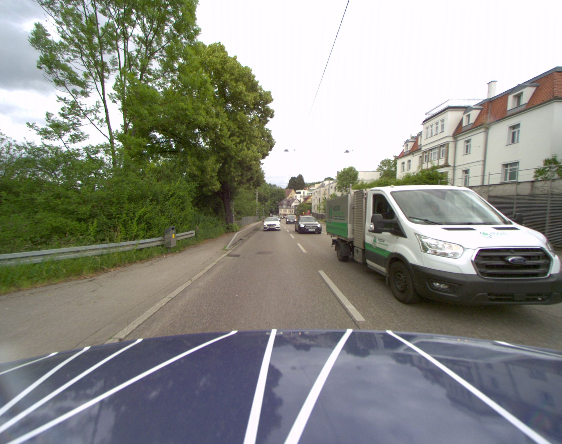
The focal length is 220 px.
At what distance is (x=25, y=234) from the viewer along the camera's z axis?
5.86 meters

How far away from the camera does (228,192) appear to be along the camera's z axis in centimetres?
1998

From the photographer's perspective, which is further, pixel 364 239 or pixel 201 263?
pixel 201 263

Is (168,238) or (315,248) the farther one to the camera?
(315,248)

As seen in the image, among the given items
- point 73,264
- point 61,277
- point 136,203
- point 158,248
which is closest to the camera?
point 61,277

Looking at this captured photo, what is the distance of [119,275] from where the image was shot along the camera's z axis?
21.2ft

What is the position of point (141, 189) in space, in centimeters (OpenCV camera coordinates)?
(-510, -118, 803)

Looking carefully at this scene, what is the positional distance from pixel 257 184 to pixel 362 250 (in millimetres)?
17732

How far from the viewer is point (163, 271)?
22.4 ft

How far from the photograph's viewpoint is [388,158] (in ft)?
243

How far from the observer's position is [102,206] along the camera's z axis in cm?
739

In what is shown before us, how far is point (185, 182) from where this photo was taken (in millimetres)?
12780

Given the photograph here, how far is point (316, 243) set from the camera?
41.8ft

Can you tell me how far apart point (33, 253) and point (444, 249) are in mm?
9719

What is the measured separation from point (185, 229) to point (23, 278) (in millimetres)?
6478

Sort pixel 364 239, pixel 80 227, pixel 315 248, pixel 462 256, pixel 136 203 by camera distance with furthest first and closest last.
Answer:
pixel 315 248 > pixel 136 203 > pixel 80 227 > pixel 364 239 > pixel 462 256

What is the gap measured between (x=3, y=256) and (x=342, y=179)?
4960cm

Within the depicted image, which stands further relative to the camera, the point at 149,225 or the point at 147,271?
the point at 149,225

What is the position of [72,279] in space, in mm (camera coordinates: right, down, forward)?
(-5531, 1519, 5808)

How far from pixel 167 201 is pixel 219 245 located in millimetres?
3739

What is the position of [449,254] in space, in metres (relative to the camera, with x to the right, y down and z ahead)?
(3.14, 0.61, 4.27)

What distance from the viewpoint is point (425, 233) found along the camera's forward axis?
468cm

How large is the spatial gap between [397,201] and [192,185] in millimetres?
11153
